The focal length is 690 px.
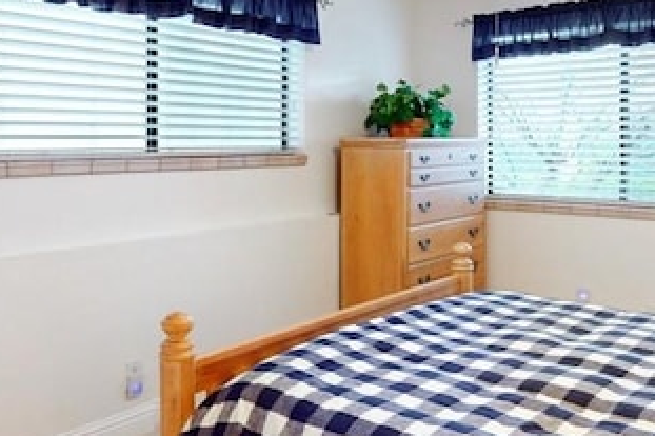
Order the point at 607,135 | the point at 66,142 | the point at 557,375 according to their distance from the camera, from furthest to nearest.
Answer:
the point at 607,135 → the point at 66,142 → the point at 557,375

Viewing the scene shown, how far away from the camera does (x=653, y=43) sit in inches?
138

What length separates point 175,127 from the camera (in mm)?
3521

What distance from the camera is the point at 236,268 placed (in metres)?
3.68

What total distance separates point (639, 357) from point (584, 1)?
254 cm

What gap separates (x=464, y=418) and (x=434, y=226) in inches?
93.9

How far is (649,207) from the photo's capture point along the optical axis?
11.9 ft

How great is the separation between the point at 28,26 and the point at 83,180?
642 millimetres

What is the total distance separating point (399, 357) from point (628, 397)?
2.27 feet

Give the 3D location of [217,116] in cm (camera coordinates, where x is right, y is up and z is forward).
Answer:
(-54, 52, 369)

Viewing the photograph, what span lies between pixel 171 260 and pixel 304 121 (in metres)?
1.14

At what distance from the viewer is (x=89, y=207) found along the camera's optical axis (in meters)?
3.19

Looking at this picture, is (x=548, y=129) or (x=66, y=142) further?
(x=548, y=129)

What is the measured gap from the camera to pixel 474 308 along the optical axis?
260cm

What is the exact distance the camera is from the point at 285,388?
1.85 metres

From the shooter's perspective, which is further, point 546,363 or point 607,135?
point 607,135

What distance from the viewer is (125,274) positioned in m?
3.26

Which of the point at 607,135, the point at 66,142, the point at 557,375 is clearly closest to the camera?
the point at 557,375

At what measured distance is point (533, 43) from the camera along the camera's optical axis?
13.2 feet

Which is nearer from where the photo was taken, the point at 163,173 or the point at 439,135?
the point at 163,173

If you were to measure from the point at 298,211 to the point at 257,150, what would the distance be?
1.37ft

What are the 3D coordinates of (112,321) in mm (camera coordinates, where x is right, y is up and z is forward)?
(-906, -448, 3243)

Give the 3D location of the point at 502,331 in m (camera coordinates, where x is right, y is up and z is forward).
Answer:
(0.60, -0.39, 2.30)
